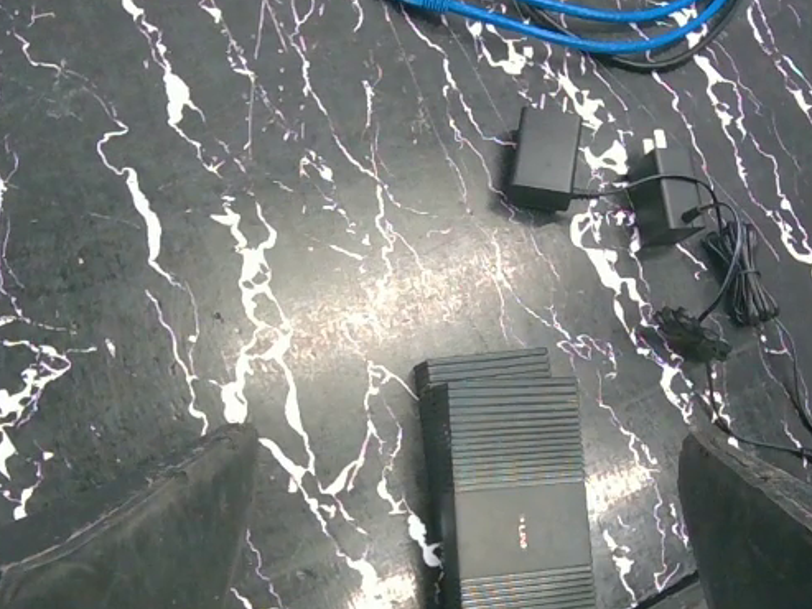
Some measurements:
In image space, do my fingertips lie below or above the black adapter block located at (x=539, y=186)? Below.
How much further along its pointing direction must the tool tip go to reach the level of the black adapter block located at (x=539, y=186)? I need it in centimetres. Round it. 24 cm.
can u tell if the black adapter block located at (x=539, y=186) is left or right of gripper Right.
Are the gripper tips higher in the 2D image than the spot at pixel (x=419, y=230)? No.
